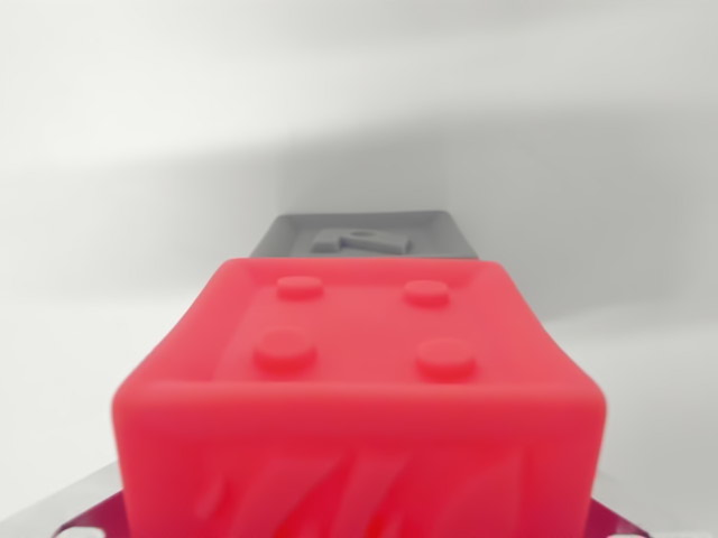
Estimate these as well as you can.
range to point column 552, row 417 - 67 millimeters
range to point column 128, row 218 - 181 millimeters
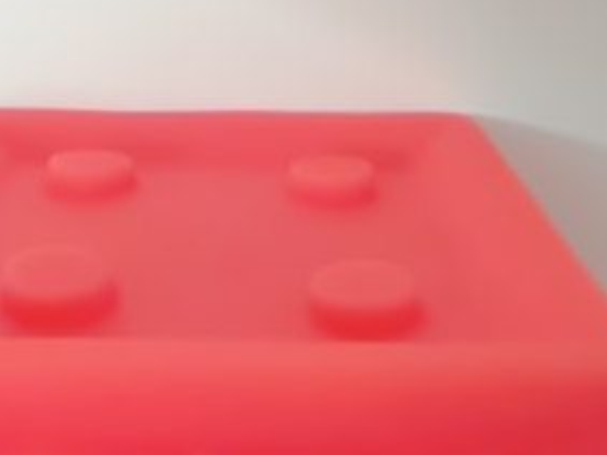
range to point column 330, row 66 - 108 millimeters
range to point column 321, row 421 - 69 millimeters
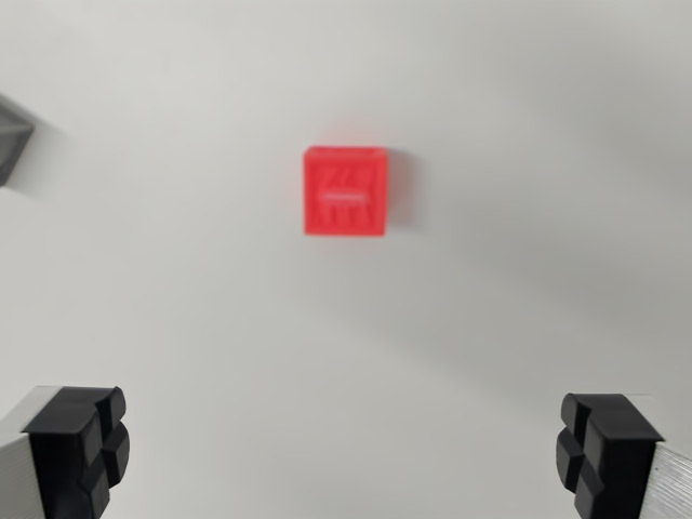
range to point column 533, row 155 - 396 millimeters
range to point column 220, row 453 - 460 millimeters
